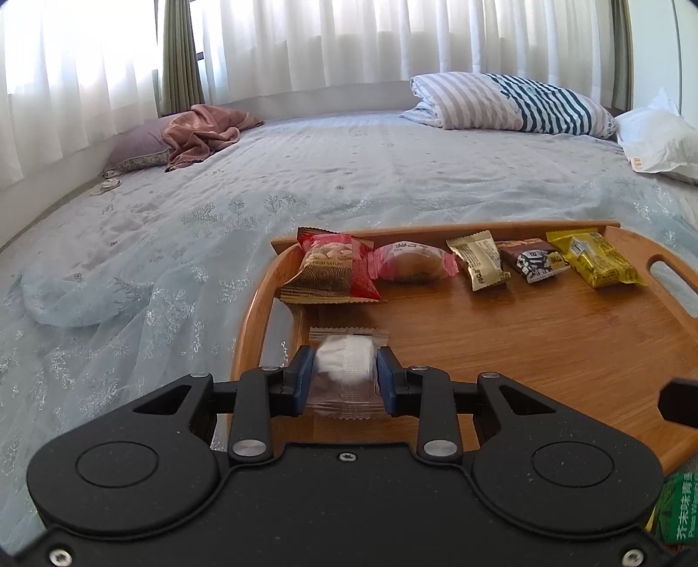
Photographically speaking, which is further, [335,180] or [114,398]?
[335,180]

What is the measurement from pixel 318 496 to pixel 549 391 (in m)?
0.154

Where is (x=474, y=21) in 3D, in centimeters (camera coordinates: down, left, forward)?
(-118.2, -59.0, 108.5)

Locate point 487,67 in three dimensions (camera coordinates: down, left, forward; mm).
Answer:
(-989, -662, 1219)

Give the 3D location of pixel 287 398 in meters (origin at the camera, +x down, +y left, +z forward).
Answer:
(0.038, 0.019, 0.095)

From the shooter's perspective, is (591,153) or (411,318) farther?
(591,153)

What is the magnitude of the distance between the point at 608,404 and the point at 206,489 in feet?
0.642

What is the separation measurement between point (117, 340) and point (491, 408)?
219mm

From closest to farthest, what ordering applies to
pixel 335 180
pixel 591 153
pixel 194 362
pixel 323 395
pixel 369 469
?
pixel 369 469, pixel 323 395, pixel 194 362, pixel 335 180, pixel 591 153

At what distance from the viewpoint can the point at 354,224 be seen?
0.338 metres

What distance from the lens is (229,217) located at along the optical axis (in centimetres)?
31.2

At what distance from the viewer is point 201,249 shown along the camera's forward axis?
278 mm

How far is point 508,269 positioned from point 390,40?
4.729 feet

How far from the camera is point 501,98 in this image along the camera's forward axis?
93.2 centimetres

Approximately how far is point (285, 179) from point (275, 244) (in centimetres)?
29.1

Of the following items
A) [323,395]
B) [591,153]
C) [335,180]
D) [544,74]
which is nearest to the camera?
[323,395]

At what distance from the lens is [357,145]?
729 mm

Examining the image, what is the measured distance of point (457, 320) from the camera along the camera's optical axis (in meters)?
0.202

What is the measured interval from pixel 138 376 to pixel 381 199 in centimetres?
31.4

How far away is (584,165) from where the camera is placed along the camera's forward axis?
604 mm

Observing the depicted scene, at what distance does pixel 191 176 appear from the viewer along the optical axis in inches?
24.69

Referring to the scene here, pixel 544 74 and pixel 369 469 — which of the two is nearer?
pixel 369 469

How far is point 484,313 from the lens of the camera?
0.205 meters
